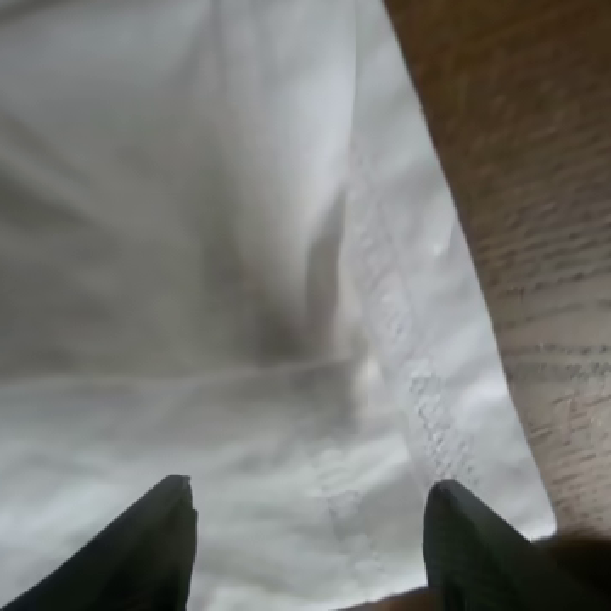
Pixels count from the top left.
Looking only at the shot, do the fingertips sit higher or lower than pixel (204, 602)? Higher.
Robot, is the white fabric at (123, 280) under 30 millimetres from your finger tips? No.
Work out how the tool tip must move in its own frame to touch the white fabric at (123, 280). 38 millimetres to the left / 29 millimetres up / 32 millimetres forward.
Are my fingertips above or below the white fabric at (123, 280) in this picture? Below.
